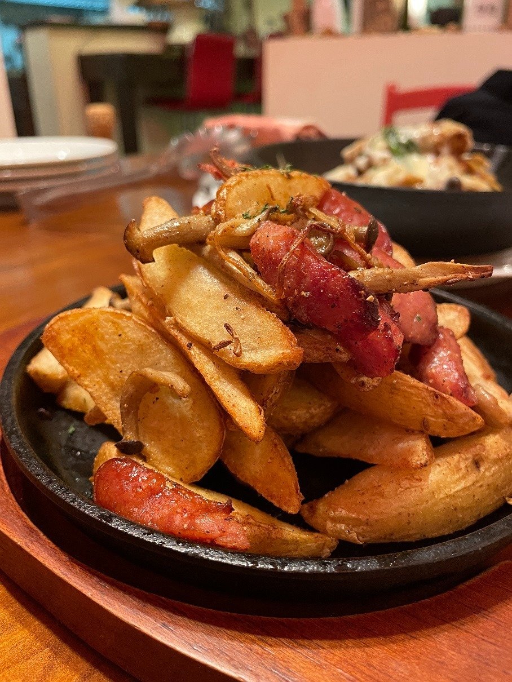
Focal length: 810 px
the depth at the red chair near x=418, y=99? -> I'd say 318.0 cm.
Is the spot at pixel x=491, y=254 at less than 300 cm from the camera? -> yes
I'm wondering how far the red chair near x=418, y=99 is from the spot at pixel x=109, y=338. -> About 259.0 cm.
